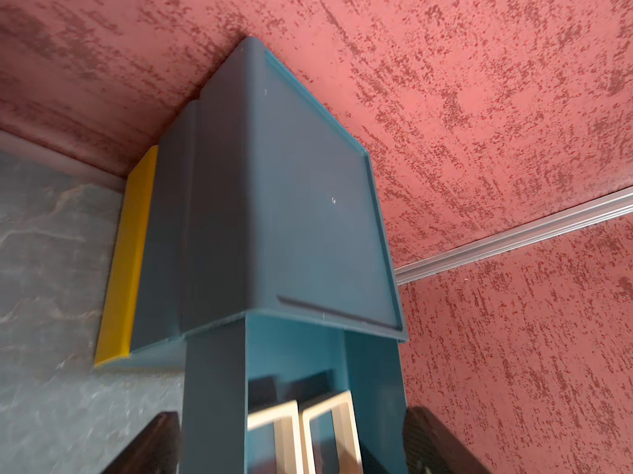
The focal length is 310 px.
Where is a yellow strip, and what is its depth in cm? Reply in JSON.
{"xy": [118, 314], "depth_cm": 26.4}
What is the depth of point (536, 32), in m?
0.268
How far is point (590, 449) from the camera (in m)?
0.536
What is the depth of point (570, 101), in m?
0.346
